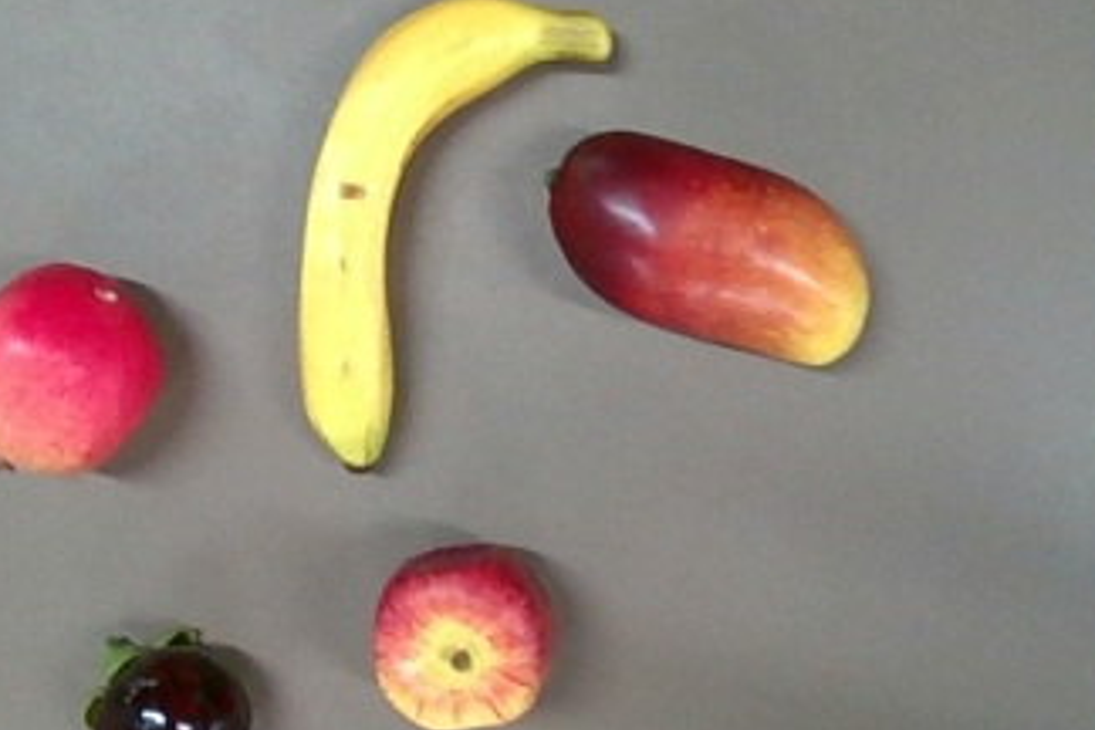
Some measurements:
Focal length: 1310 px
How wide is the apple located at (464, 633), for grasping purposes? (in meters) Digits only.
0.066

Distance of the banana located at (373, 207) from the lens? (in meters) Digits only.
0.481

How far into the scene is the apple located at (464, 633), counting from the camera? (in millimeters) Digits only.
470

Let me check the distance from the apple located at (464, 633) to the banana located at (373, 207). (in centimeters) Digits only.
15.8

